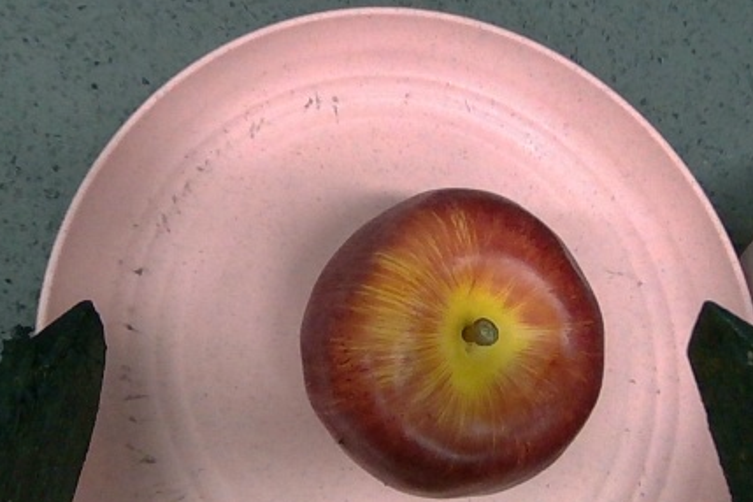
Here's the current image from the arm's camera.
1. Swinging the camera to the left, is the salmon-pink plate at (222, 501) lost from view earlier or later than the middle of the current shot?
Later.
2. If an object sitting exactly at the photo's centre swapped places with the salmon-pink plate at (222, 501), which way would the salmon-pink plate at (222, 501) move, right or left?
Right.
